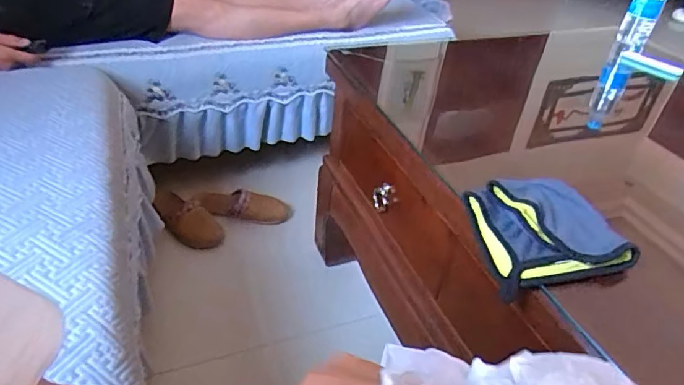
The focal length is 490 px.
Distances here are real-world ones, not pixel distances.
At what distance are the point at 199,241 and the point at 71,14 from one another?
1.985 ft

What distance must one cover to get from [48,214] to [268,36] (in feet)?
2.43

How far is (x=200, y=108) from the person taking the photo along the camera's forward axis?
4.097 feet

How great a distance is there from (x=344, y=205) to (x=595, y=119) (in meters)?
0.76

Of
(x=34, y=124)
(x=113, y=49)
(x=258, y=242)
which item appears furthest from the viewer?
(x=258, y=242)

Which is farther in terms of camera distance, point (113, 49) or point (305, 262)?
point (305, 262)

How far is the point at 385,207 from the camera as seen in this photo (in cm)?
87.3

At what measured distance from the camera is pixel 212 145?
133.6cm

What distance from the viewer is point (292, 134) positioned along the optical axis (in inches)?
57.26

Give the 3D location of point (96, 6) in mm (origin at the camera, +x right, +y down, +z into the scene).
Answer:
(-566, -429, 1135)

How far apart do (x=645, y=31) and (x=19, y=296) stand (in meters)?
1.25

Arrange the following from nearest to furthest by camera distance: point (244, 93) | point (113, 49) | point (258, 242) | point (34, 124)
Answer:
point (34, 124)
point (113, 49)
point (244, 93)
point (258, 242)

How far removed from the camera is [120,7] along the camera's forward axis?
115.5 centimetres

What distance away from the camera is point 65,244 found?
26.09 inches

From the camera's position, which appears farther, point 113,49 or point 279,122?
point 279,122

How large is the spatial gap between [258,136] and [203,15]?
0.35 meters

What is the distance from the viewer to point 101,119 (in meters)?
0.92

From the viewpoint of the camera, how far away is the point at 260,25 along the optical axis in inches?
49.04

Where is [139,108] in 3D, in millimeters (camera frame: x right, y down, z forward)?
(-485, -201, 1177)

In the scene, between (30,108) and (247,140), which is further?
(247,140)

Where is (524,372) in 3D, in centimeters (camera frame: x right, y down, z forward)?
(6.1, 6.0, 16.3)

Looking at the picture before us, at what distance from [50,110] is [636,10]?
1225mm

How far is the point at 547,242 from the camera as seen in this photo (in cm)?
54.1
